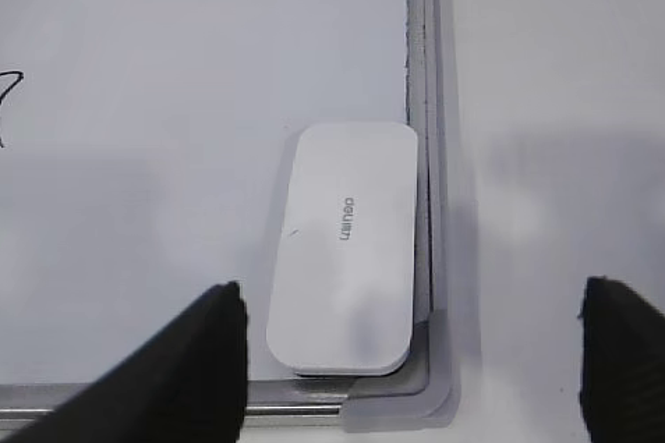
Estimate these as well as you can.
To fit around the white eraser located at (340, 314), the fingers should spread 61mm.
